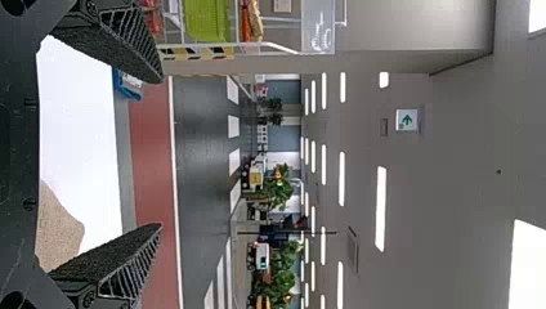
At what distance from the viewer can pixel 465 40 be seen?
201.6cm

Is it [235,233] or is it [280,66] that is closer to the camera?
[280,66]

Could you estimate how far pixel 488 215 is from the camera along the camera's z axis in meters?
2.093

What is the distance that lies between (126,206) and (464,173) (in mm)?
2745

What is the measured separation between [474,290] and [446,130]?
54.24 inches

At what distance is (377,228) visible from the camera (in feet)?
13.964

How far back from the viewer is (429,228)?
2.902 metres

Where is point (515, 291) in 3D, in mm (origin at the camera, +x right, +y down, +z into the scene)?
(1619, 924, 1847)

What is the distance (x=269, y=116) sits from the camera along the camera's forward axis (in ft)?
42.315

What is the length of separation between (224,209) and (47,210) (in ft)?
19.154

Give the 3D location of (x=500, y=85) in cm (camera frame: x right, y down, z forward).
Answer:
(162.2, -48.4, 197.0)

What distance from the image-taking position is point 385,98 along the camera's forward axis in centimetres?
404.4

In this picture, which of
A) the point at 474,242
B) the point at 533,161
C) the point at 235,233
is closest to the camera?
the point at 533,161

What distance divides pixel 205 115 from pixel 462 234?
372.8cm

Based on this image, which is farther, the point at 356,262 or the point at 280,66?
the point at 356,262

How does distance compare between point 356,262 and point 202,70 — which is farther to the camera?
point 356,262

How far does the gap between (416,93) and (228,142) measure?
4.430 m

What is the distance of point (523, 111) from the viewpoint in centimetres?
178.8

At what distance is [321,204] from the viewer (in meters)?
9.360

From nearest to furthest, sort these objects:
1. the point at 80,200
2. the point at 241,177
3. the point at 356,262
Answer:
the point at 80,200, the point at 356,262, the point at 241,177

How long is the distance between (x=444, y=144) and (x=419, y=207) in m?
0.850

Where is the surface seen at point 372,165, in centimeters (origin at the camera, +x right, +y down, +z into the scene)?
(164.1, 20.0, 459.0)

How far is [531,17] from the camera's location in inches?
68.15
